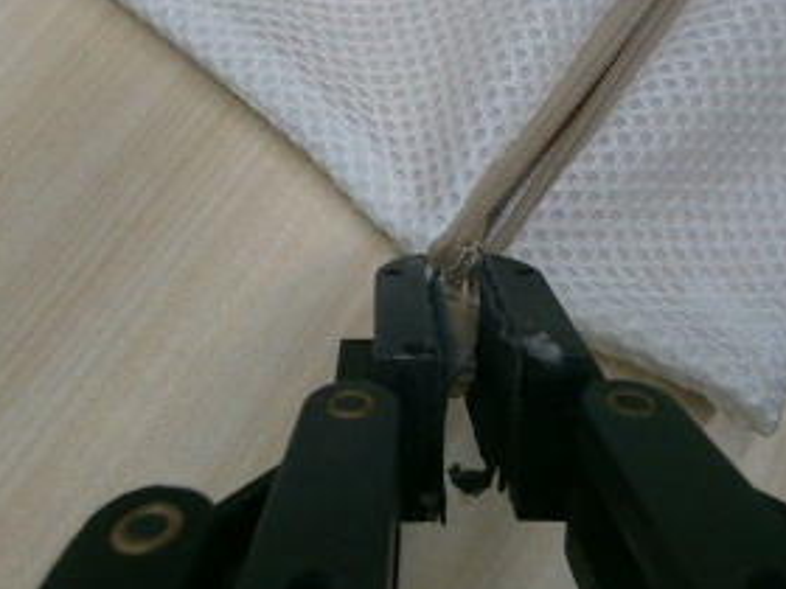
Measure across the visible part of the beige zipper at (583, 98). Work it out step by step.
Actual size ≈ 1.1 cm
Edge pixels: (561, 82), (602, 113)
Apparent size = √((602 - 561)² + (113 - 82)²) = 51 px
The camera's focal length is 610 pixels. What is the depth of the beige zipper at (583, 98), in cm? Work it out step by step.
Depth = focal length × actual size / apparent size = 610 × 1.1 / 51 = 13.2 cm
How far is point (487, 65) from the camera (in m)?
0.128
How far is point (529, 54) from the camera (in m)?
0.124
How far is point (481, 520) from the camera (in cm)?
12.4
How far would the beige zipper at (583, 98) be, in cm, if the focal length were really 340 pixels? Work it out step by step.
Depth = focal length × actual size / apparent size = 340 × 1.1 / 51 = 7.3 cm
